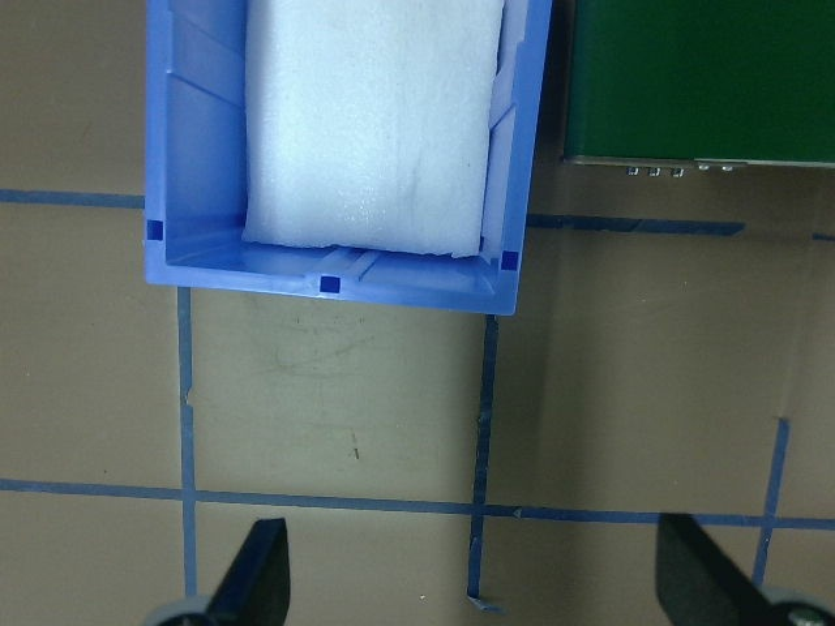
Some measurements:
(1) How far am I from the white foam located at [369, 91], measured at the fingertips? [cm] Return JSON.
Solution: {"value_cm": 32.2}
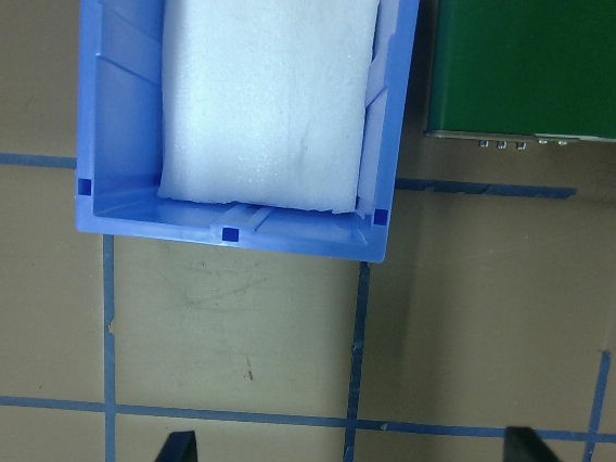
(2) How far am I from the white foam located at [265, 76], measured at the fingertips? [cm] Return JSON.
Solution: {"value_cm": 32.1}
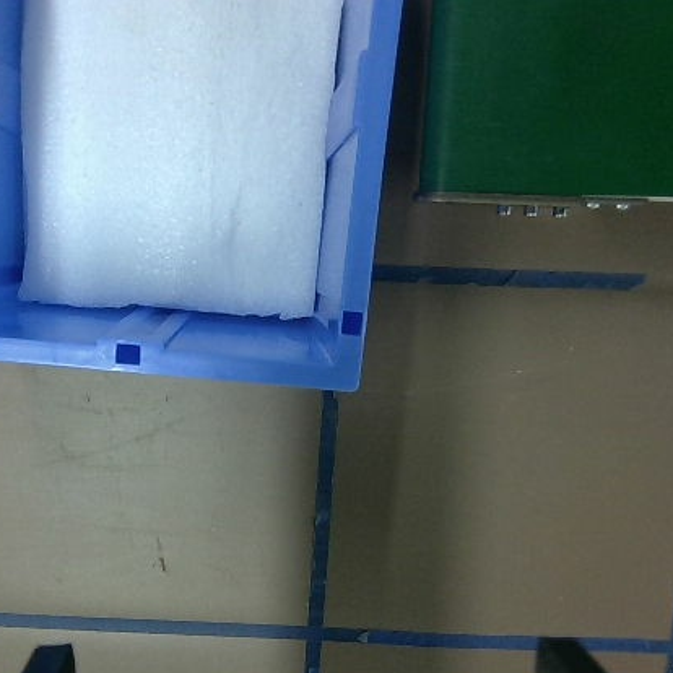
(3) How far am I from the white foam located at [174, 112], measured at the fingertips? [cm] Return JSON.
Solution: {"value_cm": 32.3}
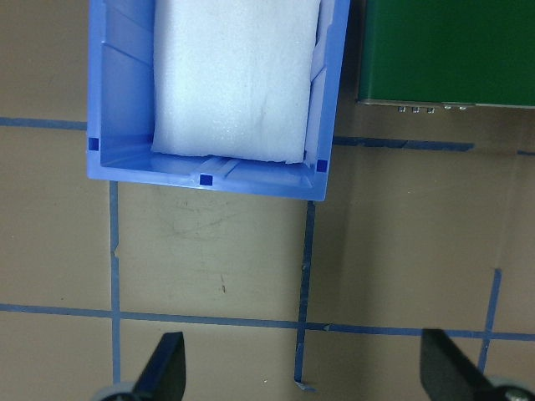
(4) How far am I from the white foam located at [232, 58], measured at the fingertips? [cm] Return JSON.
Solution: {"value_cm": 32.2}
